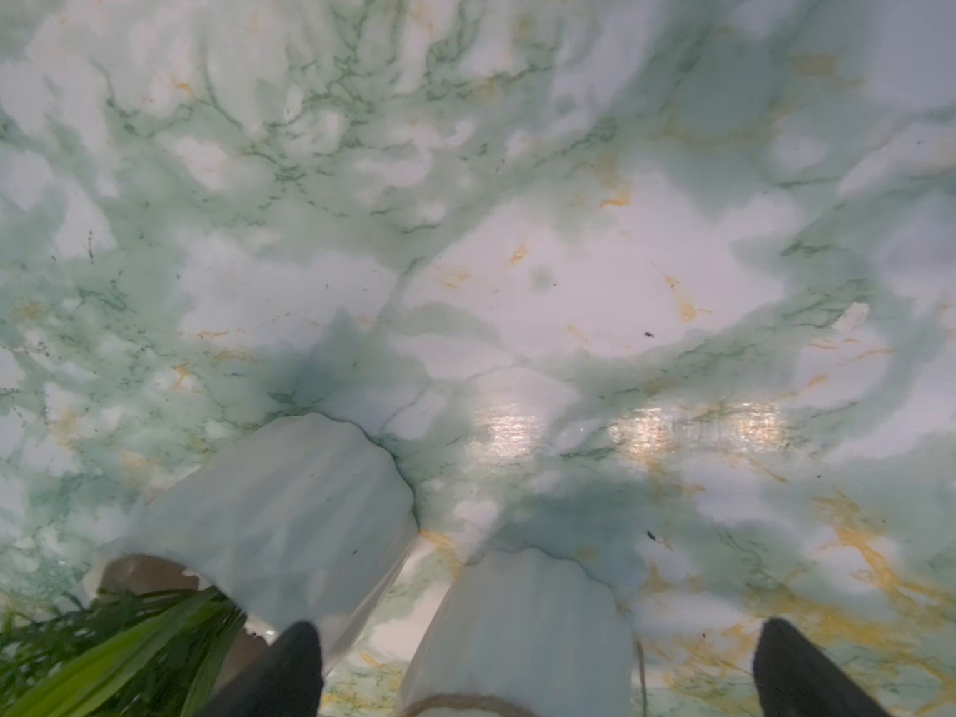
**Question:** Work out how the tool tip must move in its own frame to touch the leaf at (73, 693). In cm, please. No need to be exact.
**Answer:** The gripper should go 12 cm to the left, 4 cm down and 1 cm forward.

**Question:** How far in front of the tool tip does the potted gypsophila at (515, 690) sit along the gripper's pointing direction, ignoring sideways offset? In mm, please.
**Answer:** 38 mm ahead.

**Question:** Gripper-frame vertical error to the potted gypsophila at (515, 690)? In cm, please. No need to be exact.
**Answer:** Go 7 cm down.

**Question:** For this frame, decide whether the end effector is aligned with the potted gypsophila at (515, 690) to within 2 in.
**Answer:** no

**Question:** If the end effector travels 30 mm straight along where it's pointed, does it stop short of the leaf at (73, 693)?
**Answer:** no

